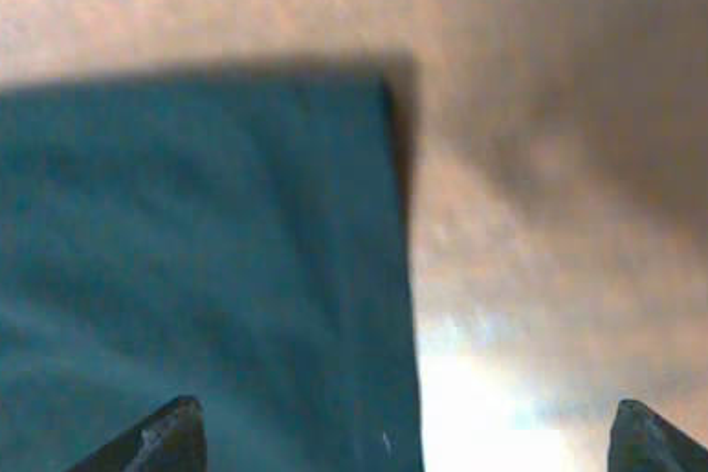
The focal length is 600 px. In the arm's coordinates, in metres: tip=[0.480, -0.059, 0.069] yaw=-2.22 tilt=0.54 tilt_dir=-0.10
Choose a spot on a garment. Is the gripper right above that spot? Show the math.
Garment: pixel (116, 243)
Spot straight below the gripper: (489, 359)
Error right in the picture ≈ -0.132 m
Error up in the picture ≈ 0.032 m
Picture right, in the arm's axes = (cos(yaw), sin(yaw)) = (cos(-2.22), sin(-2.22)) = (-0.605, -0.797)
Picture up, in the arm's axes = (-sin(yaw), cos(yaw)) = (0.797, -0.605)
Move = error right × picture right + error up × picture up = -0.132 × (-0.605, -0.797) + 0.032 × (0.797, -0.605) = (0.105, 0.086) m
Goal = tip + move = (0.480, -0.059) + (0.105, 0.086) = (0.585, 0.027) m
Length of the move = √(0.105² + 0.086²) = 0.136 m
Lined up (within 0.02 m)? 0.136 ≥ 0.02, so no
